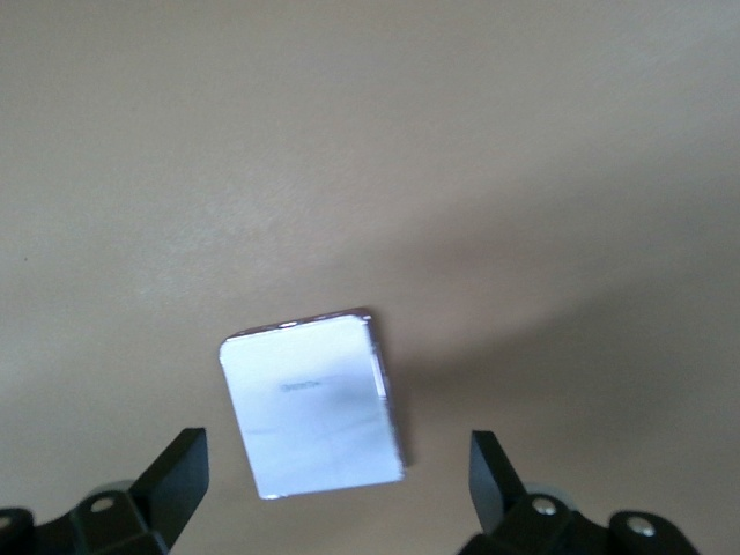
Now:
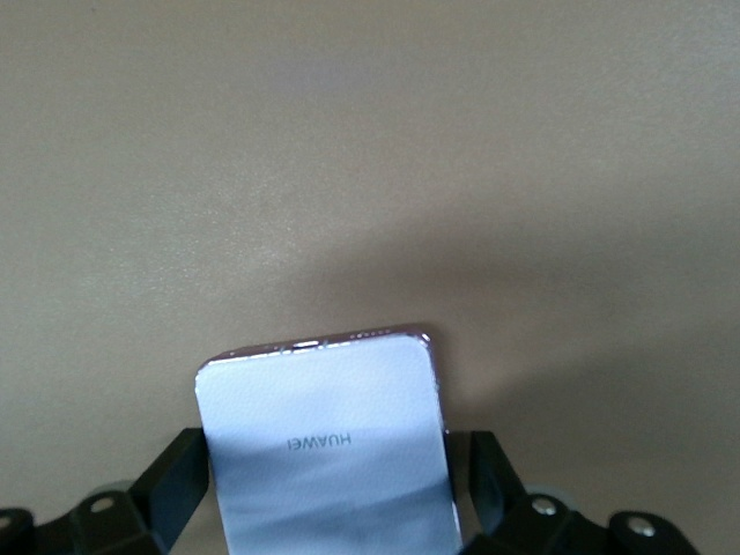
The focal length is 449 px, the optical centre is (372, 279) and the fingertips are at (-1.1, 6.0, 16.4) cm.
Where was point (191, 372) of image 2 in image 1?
[216, 347]
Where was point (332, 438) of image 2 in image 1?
[308, 383]
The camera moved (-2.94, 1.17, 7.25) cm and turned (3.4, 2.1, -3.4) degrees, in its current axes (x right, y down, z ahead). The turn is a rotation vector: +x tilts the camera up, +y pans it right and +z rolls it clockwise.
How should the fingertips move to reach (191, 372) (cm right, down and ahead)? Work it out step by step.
Same point in image 1: (216, 347)
Lens distortion: small
With the camera's turn undone = (216, 347) rotated by (-3.4, -2.1, 3.4) degrees = (191, 366)
Shift in y = 366 - 372 = -6 px, too small to triangulate
Estimated depth: about 15.6 cm
Right of the camera = (x - centre x) * depth / focal length = (191 - 372) * 15.6 / 449 = -6.3 cm
Down from the camera = (y - centre y) * depth / focal length = (372 - 279) * 15.6 / 449 = 3.2 cm
Offset = (right, down, depth) - fingertips = (-6.3, 3.2, 15.6) - (-1.1, 6.0, 16.4) = (-5.2, -2.8, -0.8) cm
Between the fingers? no
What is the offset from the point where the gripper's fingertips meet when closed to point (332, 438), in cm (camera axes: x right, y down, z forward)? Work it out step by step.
Same point in image 1: (308, 383)
Lens distortion: small
With the camera's turn undone = (308, 383) rotated by (-3.4, -2.1, 3.4) degrees = (283, 408)
Shift in x = 283 - 332 = -49 px
Pixels from centre = 283 - 372 = -89 px
Depth = (focal length * move right - pixels from centre * move ahead) / shift = (449 * (-2.94) - (-89) * 7.25) / (-49) = (-1320.06 - (-645.25)) / (-49) = -674.81 / (-49) = 13.8 cm
Right of the camera = (x - centre x) * depth / focal length = (332 - 372) * 13.8 / 449 = -1.2 cm
Down from the camera = (y - centre y) * depth / focal length = (438 - 279) * 13.8 / 449 = 4.9 cm
Offset = (right, down, depth) - fingertips = (-1.2, 4.9, 13.8) - (-1.1, 6.0, 16.4) = (-0.1, -1.1, -2.6) cm
Between the fingers? maybe
